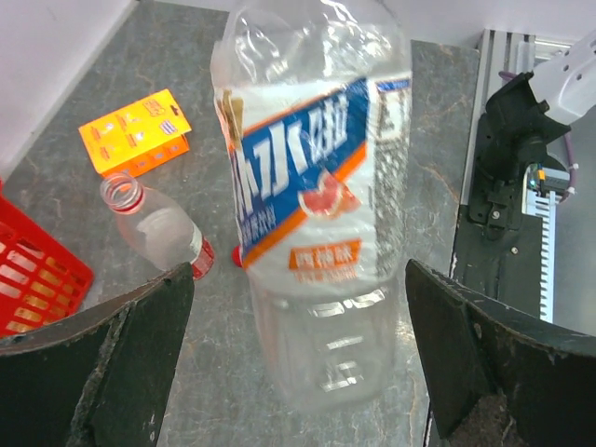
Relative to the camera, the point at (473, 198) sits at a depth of 519 millimetres.
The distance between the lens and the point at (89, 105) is 649 millimetres.
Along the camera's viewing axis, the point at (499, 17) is 650 millimetres out.
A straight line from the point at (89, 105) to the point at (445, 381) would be 737 millimetres long.
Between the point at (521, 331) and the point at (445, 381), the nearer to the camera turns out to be the point at (521, 331).
